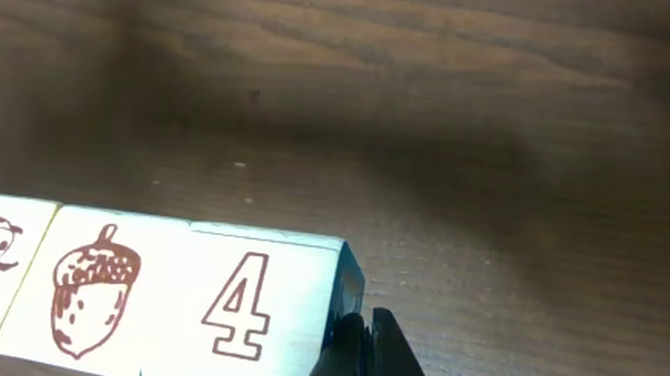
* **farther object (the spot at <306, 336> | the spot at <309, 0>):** spot at <309, 0>
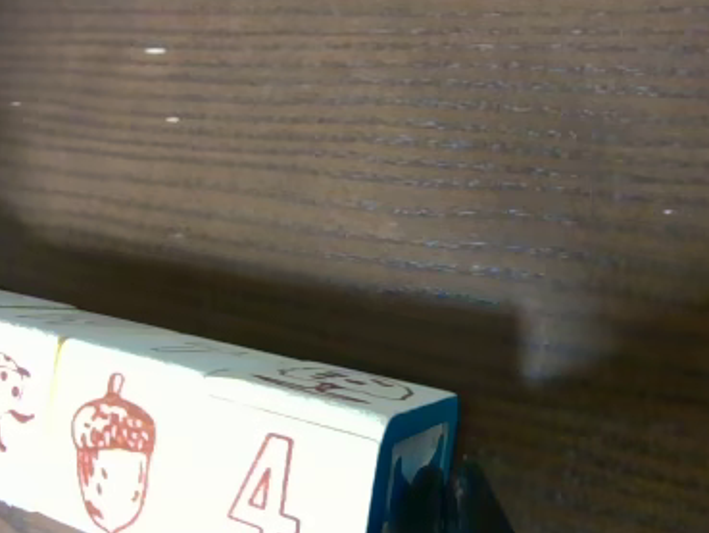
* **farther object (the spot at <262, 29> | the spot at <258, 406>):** spot at <262, 29>
